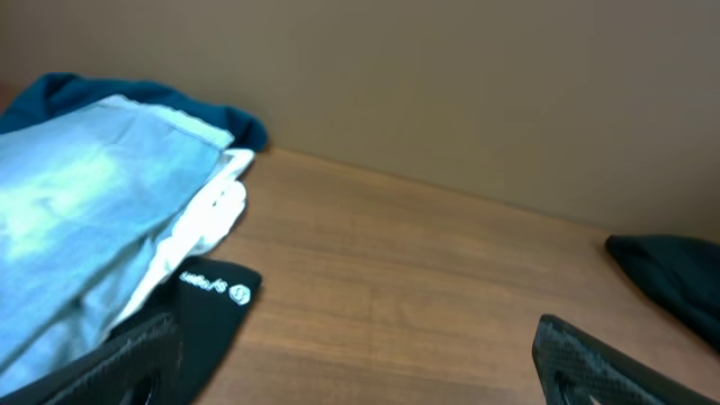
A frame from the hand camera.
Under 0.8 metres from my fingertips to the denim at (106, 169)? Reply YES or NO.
YES

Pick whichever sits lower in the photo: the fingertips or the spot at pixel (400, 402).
the spot at pixel (400, 402)

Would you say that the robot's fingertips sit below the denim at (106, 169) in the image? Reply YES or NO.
YES

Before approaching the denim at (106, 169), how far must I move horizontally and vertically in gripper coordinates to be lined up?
0.266 metres left / 0.062 metres down

